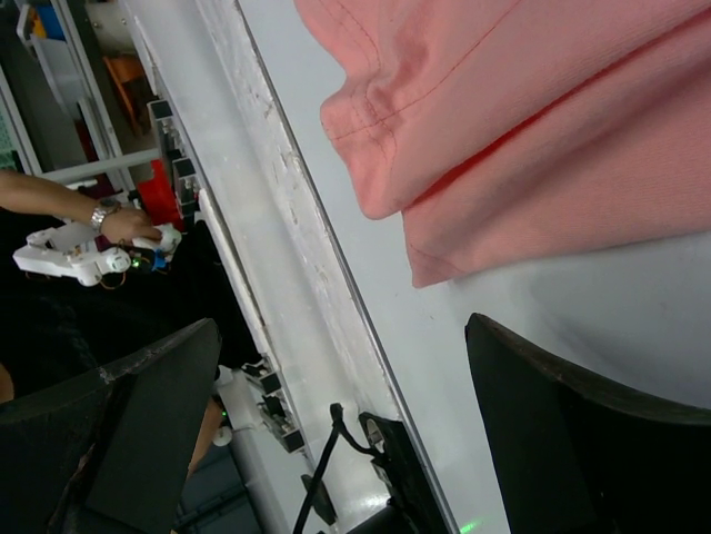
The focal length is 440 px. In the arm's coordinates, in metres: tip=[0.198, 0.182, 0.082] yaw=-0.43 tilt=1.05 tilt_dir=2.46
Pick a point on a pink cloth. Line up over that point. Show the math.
Pink cloth: at (527, 128)
Where the gripper would land: (459, 276)
Error right in the image ≈ 0.026 m
Error up in the image ≈ 0.068 m
Image right, in the arm's axes = (cos(yaw), sin(yaw)) = (cos(-0.43), sin(-0.43)) = (0.909, -0.417)
Image up, in the arm's axes = (-sin(yaw), cos(yaw)) = (0.417, 0.909)
Move = error right × image right + error up × image up = 0.026 × (0.909, -0.417) + 0.068 × (0.417, 0.909) = (0.052, 0.051) m
Target = tip + move = (0.198, 0.182) + (0.052, 0.051) = (0.250, 0.233) m
Length of the move = √(0.052² + 0.051²) = 0.073 m
Lined up to begin with (within 0.02 m)? 0.073 ≥ 0.02, so no
